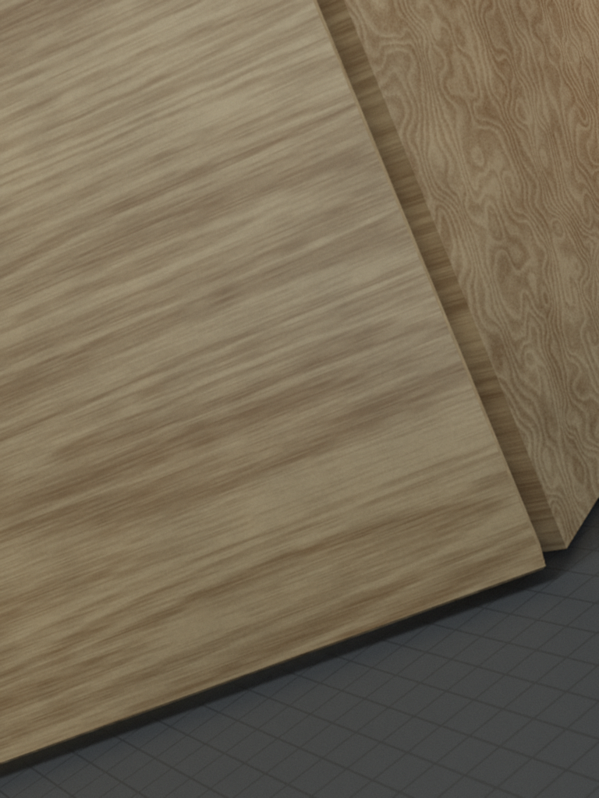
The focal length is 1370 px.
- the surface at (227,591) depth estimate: 33.6 cm.
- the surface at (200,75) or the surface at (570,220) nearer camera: The surface at (200,75).
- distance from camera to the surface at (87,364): 32.2 cm.
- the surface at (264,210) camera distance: 30.8 cm.
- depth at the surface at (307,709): 32.1 cm.
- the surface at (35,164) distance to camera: 30.9 cm.
